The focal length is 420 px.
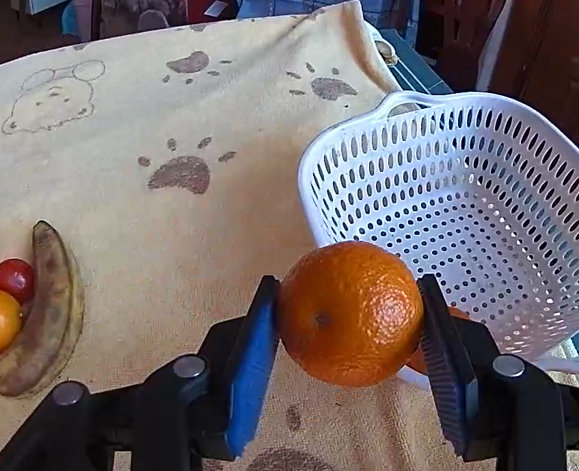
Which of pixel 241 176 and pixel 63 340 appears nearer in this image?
pixel 63 340

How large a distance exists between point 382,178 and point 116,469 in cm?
23.2

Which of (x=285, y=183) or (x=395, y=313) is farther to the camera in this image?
(x=285, y=183)

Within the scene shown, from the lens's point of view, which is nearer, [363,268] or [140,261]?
[363,268]

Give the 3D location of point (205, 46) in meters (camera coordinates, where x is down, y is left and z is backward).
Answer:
(-0.200, 0.096, -0.418)

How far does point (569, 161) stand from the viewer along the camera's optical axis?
0.209 metres

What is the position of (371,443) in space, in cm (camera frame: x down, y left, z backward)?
(10.6, -3.7, -19.2)

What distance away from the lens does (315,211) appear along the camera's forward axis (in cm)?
20.1

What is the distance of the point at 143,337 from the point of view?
227 millimetres

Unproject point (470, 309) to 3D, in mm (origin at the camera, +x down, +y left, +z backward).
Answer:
(47, -106, -234)

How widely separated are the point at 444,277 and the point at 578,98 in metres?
1.336

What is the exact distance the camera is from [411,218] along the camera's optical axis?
0.278 m

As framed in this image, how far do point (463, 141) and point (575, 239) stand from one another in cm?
10.3

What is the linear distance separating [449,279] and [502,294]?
3.6 cm

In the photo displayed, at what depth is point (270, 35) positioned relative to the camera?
435mm

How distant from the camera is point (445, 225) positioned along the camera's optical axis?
0.272 metres

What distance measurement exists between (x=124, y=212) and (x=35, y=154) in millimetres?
118

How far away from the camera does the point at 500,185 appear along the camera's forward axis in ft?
0.867

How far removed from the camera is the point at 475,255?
0.255m

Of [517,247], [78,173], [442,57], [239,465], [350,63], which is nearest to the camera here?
[239,465]

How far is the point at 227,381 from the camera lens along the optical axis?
0.263ft

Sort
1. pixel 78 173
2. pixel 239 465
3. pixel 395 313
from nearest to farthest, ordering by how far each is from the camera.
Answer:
pixel 395 313 → pixel 239 465 → pixel 78 173

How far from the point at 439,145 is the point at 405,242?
6.9cm
